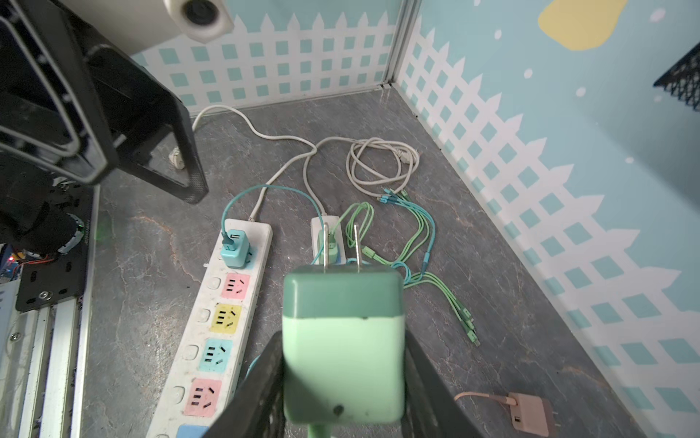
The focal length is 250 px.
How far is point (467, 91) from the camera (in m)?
0.554
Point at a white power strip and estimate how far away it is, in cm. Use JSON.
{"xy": [205, 370], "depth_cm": 30.8}
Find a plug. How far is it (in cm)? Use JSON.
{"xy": [237, 253], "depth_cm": 33.8}
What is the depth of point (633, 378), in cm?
40.1
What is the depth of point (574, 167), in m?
0.406
